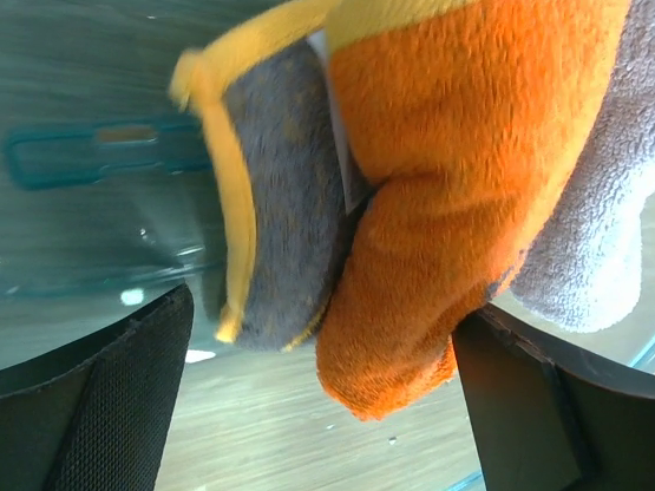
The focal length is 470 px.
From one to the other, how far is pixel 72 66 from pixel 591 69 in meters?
0.11

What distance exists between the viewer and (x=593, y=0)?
83mm

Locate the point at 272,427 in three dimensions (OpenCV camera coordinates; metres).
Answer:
(-0.027, 0.088, 0.224)

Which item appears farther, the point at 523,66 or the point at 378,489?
the point at 378,489

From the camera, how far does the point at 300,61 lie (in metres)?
0.10

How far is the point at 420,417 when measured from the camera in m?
0.29

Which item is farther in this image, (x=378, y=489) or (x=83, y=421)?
(x=378, y=489)

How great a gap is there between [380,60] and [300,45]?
0.056ft

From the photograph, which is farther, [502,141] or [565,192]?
[565,192]

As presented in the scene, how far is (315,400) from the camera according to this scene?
22.9 cm

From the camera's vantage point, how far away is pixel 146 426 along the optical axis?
0.364 feet

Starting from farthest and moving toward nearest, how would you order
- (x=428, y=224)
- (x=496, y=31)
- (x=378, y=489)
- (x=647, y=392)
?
1. (x=378, y=489)
2. (x=428, y=224)
3. (x=496, y=31)
4. (x=647, y=392)

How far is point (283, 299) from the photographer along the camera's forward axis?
12.8 centimetres

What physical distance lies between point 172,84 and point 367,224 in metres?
0.06

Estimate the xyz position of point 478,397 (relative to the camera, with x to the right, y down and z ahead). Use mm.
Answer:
(40, 40, 122)

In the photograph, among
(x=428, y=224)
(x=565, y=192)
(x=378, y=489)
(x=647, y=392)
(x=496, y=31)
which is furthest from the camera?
(x=378, y=489)

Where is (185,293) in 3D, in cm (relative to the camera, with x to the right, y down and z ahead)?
(-4.3, 1.5, 14.3)

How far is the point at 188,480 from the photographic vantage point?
21.5 cm

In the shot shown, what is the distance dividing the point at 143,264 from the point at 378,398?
83 millimetres

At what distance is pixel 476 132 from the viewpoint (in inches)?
3.64

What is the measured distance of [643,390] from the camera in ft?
0.21

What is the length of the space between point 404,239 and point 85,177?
0.09 meters

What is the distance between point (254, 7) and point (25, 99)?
6.0cm
